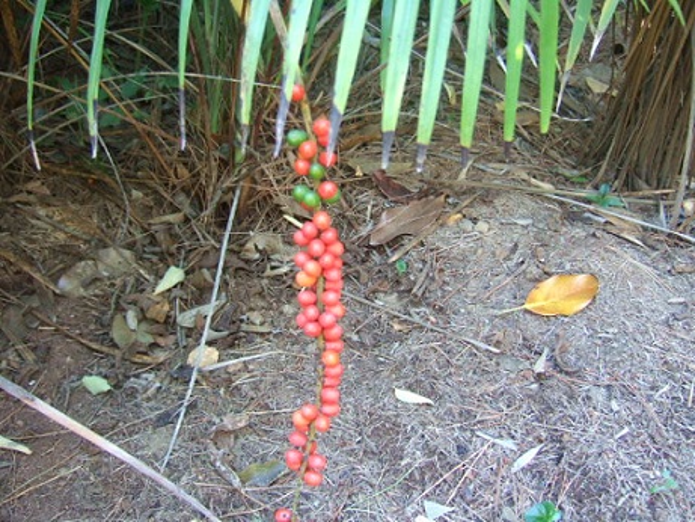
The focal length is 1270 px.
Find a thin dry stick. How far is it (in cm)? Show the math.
Pixel: (208, 323)
Endpoints: (163, 468), (238, 184)
Span in the image = sqrt((238 - 163)^2 + (468 - 184)^2) = 294 px
Physical span ≈ 26.3 cm
Depth = focal length * physical span / span in the image = 1270 * 26.3 / 294 = 113.6 cm
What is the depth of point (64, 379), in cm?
114.8
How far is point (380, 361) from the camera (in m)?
1.163
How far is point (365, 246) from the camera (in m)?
1.248
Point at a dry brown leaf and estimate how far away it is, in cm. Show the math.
Pixel: (563, 294)
Endpoints: (523, 305), (597, 284)
Span in the image = sqrt((597 - 523)^2 + (305 - 284)^2) = 77 px
Physical span ≈ 7.2 cm
Depth = focal length * physical span / span in the image = 1270 * 7.2 / 77 = 118.8 cm
